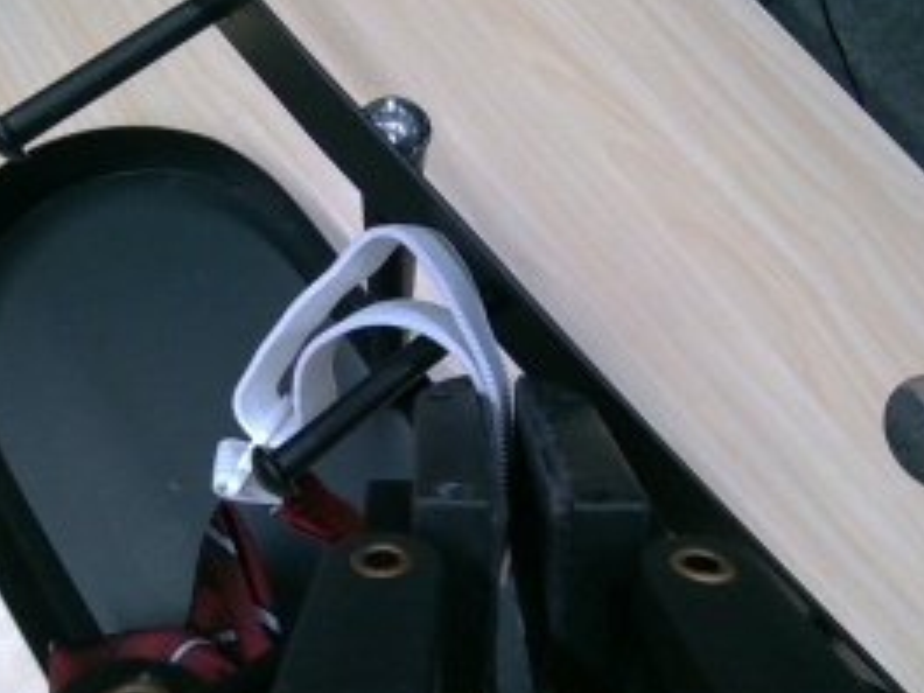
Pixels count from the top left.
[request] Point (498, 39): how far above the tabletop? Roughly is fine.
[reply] 0 millimeters
